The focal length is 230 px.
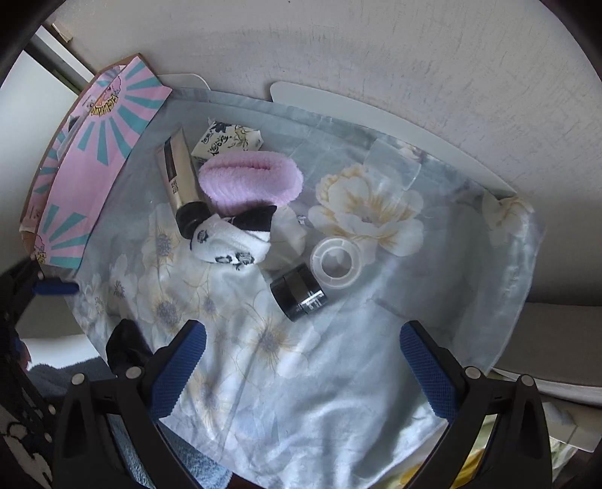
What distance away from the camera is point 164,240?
195mm

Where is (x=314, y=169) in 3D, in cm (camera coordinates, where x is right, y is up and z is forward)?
(1.3, 7.0, 18.7)

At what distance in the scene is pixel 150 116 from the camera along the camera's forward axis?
0.744 ft

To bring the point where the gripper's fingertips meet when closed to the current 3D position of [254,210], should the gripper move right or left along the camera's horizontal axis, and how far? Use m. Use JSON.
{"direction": "left", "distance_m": 0.034}

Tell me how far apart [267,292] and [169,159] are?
16.5 centimetres

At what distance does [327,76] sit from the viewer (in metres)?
0.144

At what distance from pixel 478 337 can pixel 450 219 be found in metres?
0.104

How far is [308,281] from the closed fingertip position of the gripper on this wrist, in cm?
2.7

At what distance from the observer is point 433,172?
166mm

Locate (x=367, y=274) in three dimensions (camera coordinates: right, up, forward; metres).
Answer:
(0.051, -0.016, 0.166)

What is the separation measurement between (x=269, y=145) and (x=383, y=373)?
219 millimetres

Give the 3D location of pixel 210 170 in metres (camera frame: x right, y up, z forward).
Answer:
(-0.066, 0.060, 0.153)

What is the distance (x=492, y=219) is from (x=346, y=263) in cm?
13.9

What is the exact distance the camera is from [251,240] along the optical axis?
5.99 inches

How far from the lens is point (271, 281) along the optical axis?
0.574 ft

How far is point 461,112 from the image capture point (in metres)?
0.105

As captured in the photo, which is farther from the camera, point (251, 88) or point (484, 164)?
point (251, 88)

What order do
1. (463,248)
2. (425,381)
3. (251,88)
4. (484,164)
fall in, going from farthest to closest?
(251,88), (463,248), (484,164), (425,381)

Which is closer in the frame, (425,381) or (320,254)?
(425,381)

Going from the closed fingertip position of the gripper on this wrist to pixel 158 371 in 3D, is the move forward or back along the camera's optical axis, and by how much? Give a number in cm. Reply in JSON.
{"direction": "back", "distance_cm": 6.7}

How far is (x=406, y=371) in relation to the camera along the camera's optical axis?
0.486 feet

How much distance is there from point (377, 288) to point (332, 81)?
168 millimetres

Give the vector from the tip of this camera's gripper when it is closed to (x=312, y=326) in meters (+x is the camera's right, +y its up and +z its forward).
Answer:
(0.008, -0.019, 0.036)

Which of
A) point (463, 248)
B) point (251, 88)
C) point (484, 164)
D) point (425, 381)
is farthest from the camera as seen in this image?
point (251, 88)

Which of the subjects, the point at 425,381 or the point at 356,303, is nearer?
the point at 425,381

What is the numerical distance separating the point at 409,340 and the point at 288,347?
0.100 m

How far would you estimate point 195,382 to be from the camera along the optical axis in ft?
0.545
